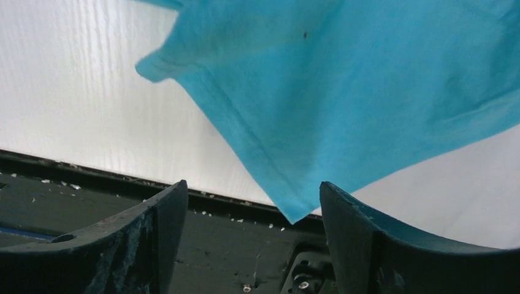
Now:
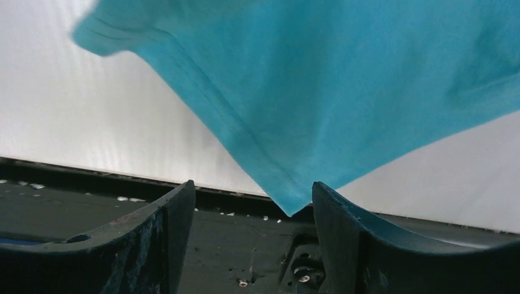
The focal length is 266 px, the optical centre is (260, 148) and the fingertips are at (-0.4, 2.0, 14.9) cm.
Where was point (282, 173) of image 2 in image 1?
[288, 184]
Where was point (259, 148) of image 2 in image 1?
[269, 162]
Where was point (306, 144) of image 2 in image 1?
[308, 160]
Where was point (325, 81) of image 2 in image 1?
[326, 109]
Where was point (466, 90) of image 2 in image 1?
[442, 120]
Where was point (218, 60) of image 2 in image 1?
[240, 89]
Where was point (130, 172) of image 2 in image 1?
[146, 176]
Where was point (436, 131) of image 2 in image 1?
[420, 153]
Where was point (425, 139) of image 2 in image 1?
[410, 160]
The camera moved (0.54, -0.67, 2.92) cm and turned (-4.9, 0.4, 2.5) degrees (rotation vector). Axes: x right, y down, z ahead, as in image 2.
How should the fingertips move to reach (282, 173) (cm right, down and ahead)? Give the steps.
Match in image 1: (288, 184)
Lens distortion: small
Without the rotation = (288, 184) rotated by (4.9, -0.4, -2.5) degrees = (287, 160)
Shift in y = 160 - 173 = -13 px
Pixels from centre = 160 - 148 = 12 px
Depth = (focal length · move down - pixels from centre · move ahead) / shift = (266 · (-0.67) - 12 · 2.92) / (-13) = (-178.22 - 35.04) / (-13) = -213.26 / (-13) = 16.4 cm
Right of the camera = (x - centre x) · depth / focal length = (282 - 260) · 16.4 / 266 = 1.4 cm
Down from the camera = (y - centre y) · depth / focal length = (173 - 148) · 16.4 / 266 = 1.5 cm
From the fingertips = (right, down, depth) - fingertips = (1.4, 1.5, 16.4) - (-0.4, 2.0, 14.9) = (1.8, -0.5, 1.5) cm
Would closing now pinch that exact spot? maybe
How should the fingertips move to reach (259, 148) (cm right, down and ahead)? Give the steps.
Match in image 1: (269, 162)
Lens distortion: small
Without the rotation = (269, 162) rotated by (4.9, -0.4, -2.5) degrees = (267, 139)
Shift in y = 139 - 148 = -9 px, too small to triangulate
Depth ≈ 16.0 cm
Right of the camera = (x - centre x) · depth / focal length = (259 - 260) · 16.0 / 266 = -0.1 cm
Down from the camera = (y - centre y) · depth / focal length = (148 - 148) · 16.0 / 266 = 0.0 cm
From the fingertips = (right, down, depth) - fingertips = (-0.1, 0.0, 16.0) - (-0.4, 2.0, 14.9) = (0.3, -2.0, 1.1) cm
Would closing now pinch that exact spot? no
